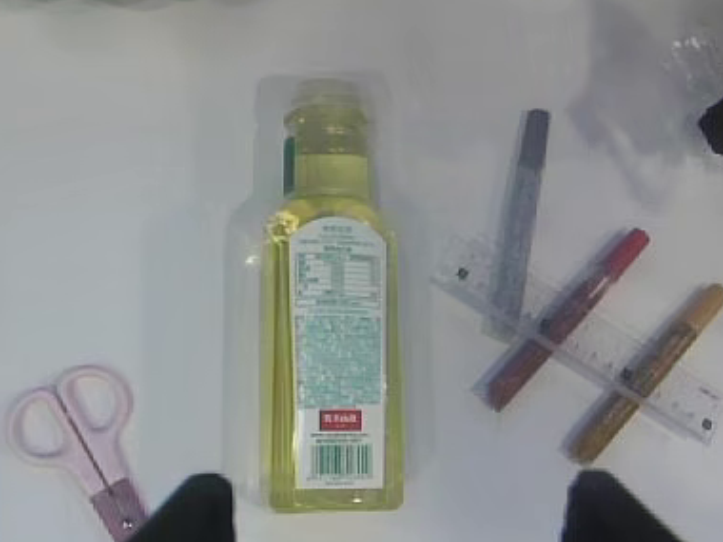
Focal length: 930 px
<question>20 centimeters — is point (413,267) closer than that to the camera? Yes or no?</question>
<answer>no</answer>
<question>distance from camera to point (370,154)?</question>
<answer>Approximately 49.4 centimeters.</answer>
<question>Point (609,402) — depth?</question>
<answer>Estimated at 48.3 centimeters.</answer>
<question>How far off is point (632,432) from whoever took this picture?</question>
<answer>The camera is 48.7 centimeters from point (632,432).</answer>
